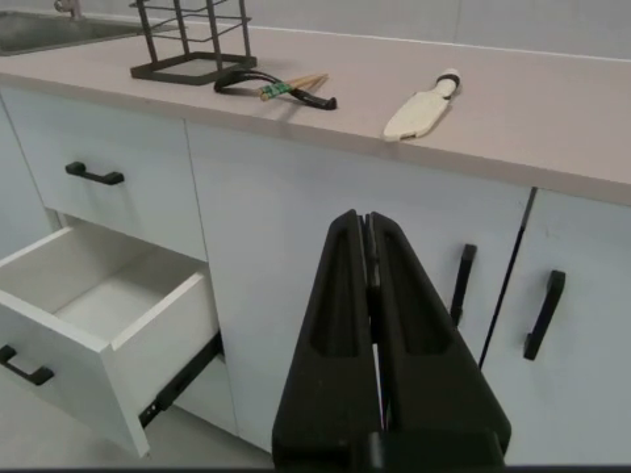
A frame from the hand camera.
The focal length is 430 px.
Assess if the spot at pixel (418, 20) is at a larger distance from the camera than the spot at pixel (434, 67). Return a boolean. True
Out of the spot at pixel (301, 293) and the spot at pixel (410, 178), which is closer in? The spot at pixel (410, 178).
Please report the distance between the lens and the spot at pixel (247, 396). 81.2 cm.
